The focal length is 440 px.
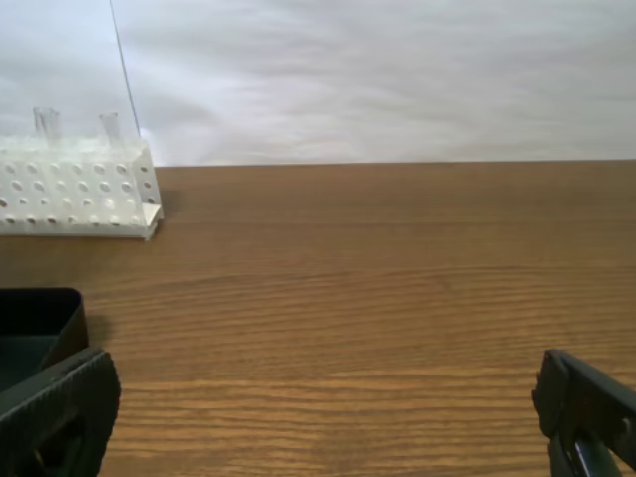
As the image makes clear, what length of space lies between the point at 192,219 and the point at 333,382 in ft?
0.920

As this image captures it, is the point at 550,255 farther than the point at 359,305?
Yes

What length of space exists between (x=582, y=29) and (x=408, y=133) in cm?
24.9

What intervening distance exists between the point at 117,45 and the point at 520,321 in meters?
0.552

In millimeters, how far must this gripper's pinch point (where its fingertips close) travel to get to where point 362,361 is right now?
236

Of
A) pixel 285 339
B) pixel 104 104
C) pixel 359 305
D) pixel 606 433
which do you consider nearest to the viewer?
pixel 606 433

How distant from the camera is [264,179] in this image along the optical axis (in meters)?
0.595

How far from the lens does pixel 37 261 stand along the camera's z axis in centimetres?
43.4

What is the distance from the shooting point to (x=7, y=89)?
1.845ft

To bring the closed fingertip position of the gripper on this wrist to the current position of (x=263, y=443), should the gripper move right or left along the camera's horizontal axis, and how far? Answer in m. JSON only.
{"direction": "left", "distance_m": 0.036}

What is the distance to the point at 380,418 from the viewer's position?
28.3 cm

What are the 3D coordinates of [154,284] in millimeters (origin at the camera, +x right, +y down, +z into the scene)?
(-151, 42, 403)

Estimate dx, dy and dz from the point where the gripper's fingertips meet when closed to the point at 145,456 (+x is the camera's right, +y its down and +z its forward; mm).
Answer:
(-107, 101, 163)

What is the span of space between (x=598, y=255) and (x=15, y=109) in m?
0.726

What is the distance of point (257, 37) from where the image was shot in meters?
0.545

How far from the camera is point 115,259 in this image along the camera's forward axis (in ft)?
1.440

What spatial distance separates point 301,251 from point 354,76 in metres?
0.267

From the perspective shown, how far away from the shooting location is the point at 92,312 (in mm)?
372

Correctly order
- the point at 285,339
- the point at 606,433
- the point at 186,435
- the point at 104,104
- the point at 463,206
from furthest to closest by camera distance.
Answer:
the point at 104,104 > the point at 463,206 > the point at 285,339 > the point at 186,435 > the point at 606,433

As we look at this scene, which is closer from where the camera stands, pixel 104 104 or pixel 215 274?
pixel 215 274

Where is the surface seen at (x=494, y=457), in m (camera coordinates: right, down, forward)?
(0.108, 0.133, 0.259)

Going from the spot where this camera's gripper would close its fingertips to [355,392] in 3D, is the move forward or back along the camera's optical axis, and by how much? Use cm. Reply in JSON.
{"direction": "forward", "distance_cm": 20.1}

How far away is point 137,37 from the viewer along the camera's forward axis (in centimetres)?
53.9

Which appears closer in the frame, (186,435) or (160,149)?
(186,435)

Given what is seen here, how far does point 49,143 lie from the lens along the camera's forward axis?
0.454 metres

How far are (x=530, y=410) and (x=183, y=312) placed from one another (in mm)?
276

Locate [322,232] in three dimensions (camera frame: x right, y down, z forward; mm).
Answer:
(5, -6, 479)
